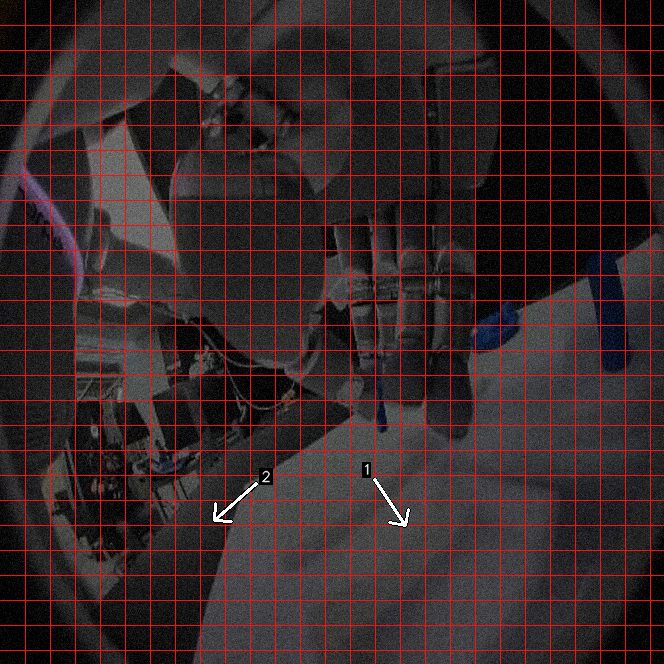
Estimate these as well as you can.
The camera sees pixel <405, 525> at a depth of 6.3 centimeters.
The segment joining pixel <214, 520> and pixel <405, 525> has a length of 19.5 centimeters.
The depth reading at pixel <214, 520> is 13.9 centimeters.
